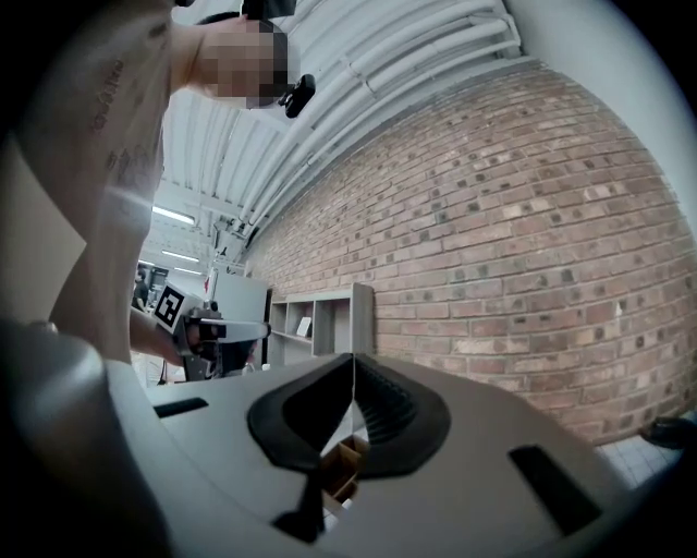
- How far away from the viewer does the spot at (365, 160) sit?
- Around 101.3 cm.
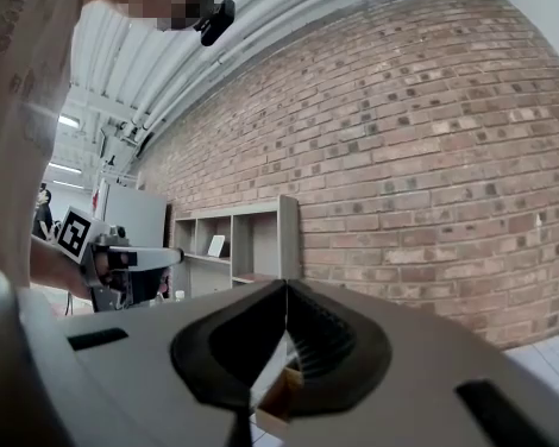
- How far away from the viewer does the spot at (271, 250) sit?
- Around 81.8 cm.
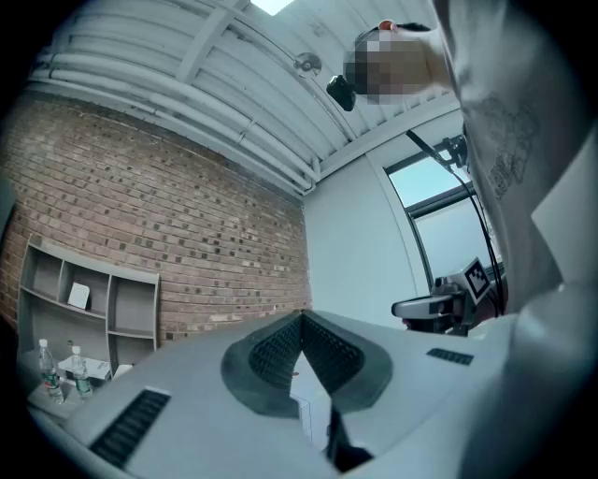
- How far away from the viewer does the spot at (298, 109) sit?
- Around 120.3 cm.
